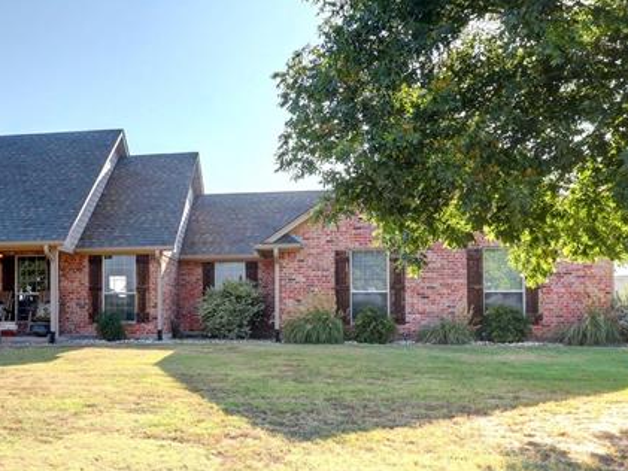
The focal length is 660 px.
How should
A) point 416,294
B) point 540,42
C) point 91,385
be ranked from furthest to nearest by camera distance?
point 416,294
point 91,385
point 540,42

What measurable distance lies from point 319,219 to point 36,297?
43.1 ft

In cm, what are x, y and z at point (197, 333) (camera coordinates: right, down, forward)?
(-363, 299, 1979)

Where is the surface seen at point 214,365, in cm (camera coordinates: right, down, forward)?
(-192, 243, 1213)

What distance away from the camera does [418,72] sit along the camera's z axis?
7438 millimetres

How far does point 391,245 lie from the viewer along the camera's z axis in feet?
30.2

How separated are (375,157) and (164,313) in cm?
1307

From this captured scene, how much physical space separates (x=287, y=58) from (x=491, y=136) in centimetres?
262

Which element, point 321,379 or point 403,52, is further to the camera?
point 321,379

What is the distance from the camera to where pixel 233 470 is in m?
5.39

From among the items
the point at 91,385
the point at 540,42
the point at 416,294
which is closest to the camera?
the point at 540,42

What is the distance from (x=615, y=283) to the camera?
66.3ft

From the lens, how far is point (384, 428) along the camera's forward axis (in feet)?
24.0

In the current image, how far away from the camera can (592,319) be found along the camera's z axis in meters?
18.7

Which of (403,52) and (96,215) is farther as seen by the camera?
(96,215)

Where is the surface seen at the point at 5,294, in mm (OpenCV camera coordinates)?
(-9487, 1838, 18698)

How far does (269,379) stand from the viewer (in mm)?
10552

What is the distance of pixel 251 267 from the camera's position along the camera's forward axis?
20.3 m

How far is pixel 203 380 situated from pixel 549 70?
6.36m

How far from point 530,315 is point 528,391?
942cm

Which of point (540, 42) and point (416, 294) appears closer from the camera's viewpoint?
point (540, 42)

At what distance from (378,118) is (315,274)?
12477 millimetres

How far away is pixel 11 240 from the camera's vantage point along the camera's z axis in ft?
55.2
